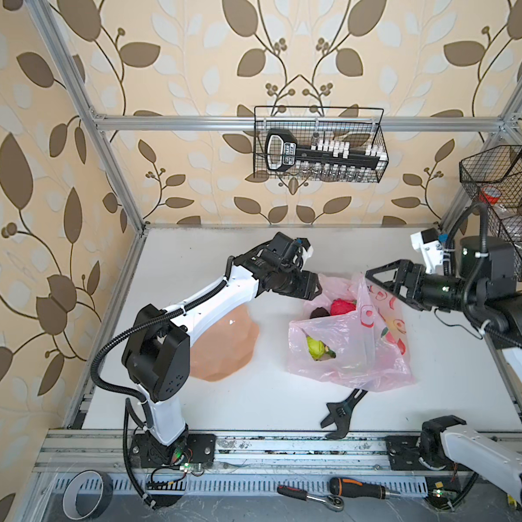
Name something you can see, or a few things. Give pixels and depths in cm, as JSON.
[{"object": "black socket set holder", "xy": [283, 151], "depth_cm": 85.4}]
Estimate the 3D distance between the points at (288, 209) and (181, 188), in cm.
39.5
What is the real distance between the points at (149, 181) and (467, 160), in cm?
98.1
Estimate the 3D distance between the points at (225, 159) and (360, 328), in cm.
66.2
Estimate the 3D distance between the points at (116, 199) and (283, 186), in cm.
58.9
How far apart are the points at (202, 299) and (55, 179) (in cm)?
58.3
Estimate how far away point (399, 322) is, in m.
0.918
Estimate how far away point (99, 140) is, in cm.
96.3
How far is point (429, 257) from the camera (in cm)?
58.9
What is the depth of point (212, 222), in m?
1.255
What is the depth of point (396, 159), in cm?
103.8
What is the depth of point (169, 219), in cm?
125.4
